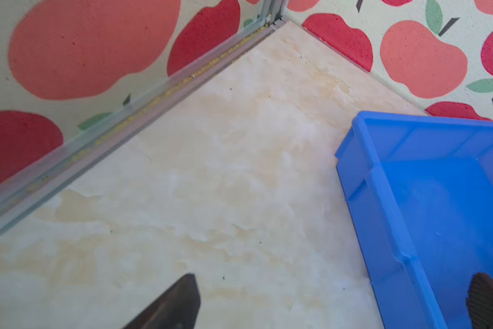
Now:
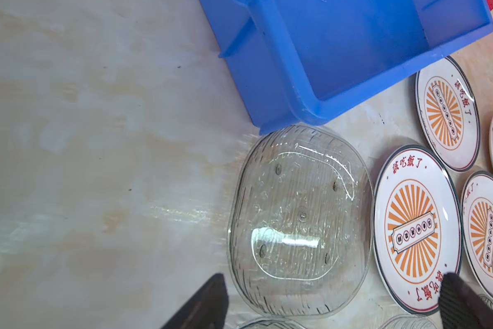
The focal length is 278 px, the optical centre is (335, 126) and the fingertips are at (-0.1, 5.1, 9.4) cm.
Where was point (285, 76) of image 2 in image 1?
[429, 317]
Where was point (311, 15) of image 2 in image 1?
[433, 249]
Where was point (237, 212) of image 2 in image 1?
out of view
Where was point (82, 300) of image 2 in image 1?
out of view
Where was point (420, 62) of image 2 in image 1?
out of view
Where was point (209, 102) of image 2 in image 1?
[360, 319]
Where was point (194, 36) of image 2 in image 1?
[353, 265]
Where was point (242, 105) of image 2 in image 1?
[381, 324]
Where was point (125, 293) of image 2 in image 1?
out of view
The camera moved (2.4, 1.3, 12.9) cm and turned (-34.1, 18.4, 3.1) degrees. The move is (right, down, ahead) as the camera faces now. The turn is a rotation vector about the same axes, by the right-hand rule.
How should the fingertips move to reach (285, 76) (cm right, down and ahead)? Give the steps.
Same point in image 1: (429, 317)
Lens distortion: small
Without the rotation = (429, 317) rotated by (34.1, -18.4, -3.1) degrees = (330, 121)
Disparity in x = 330 - 285 = 45 px
Pixels from centre = 330 - 335 = -5 px
Depth = (focal length * move right - pixels from centre * move ahead) / disparity = (278 * 2.4 - (-5) * 12.9) / 45 = (667.2 - (-64.5)) / 45 = 731.7 / 45 = 16.3 cm
Right of the camera: about -2.9 cm
Down from the camera: about -2.7 cm
From the fingertips = (right, down, depth) - fingertips = (-2.9, -2.7, 16.3) - (-0.1, 5.1, 9.4) = (-2.8, -7.8, 6.9) cm
Between the fingers? no
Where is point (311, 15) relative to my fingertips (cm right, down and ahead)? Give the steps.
Same point in image 1: (433, 249)
Lens distortion: small, but non-square pixels can throw off triangulation
Depth: about 29.6 cm
Right of the camera: about -2.6 cm
Down from the camera: about -11.1 cm
From the fingertips = (right, down, depth) - fingertips = (-2.6, -11.1, 29.6) - (-0.1, 5.1, 9.4) = (-2.5, -16.2, 20.2) cm
Between the fingers? no
